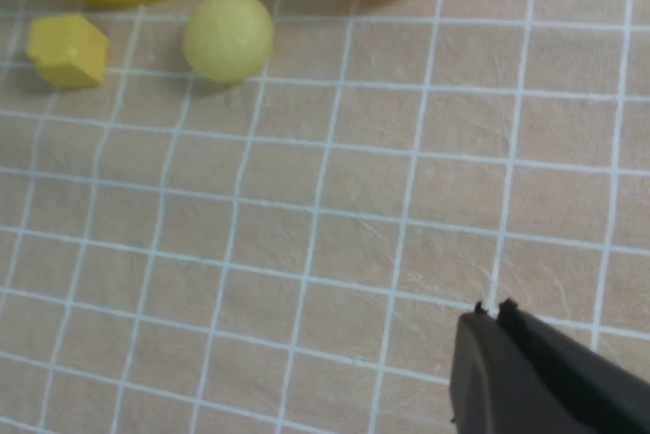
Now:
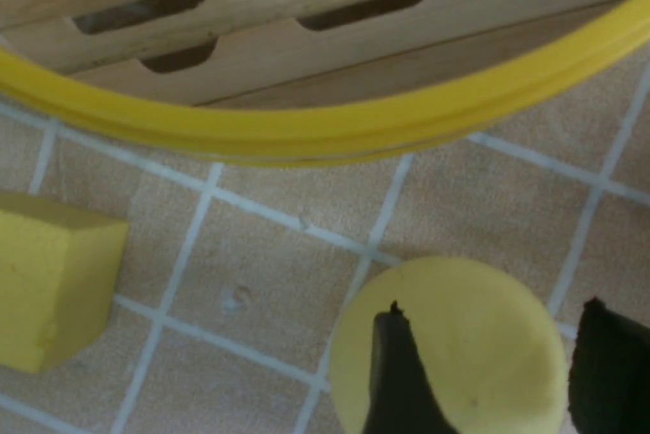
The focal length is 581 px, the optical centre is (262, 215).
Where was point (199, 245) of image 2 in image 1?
[138, 39]
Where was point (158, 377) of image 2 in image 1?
[127, 96]
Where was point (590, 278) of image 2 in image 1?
[290, 1]
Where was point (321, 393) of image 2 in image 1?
[193, 80]
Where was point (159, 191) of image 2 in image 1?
[120, 23]
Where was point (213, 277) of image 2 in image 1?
[145, 49]
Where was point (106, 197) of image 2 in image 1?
[100, 32]
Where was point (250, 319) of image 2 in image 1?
[161, 60]
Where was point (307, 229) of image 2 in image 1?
[179, 18]
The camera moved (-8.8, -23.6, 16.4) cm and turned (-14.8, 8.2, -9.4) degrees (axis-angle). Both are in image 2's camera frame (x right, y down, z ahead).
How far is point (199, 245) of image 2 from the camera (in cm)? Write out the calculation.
Match in image 1: (138, 39)
Lens distortion: small
Without the rotation = (138, 39) rotated by (14.8, -8.2, 9.4) degrees = (75, -185)
Disparity in y = -185 - 245 = -430 px
Pixels from centre = -185 - 215 = -400 px
Depth = (focal length * move down - pixels from centre * move ahead) / disparity = (581 * (-23.6) - (-400) * 16.4) / (-430) = (-13711.6 - (-6560)) / (-430) = -7151.6 / (-430) = 16.6 cm
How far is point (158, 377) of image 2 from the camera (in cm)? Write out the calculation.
Match in image 1: (127, 96)
Lens distortion: small
Without the rotation = (127, 96) rotated by (14.8, -8.2, 9.4) degrees = (55, -115)
Disparity in y = -115 - 377 = -492 px
Pixels from centre = -115 - 215 = -330 px
Depth = (focal length * move down - pixels from centre * move ahead) / disparity = (581 * (-23.6) - (-330) * 16.4) / (-492) = (-13711.6 - (-5412)) / (-492) = -8299.6 / (-492) = 16.9 cm
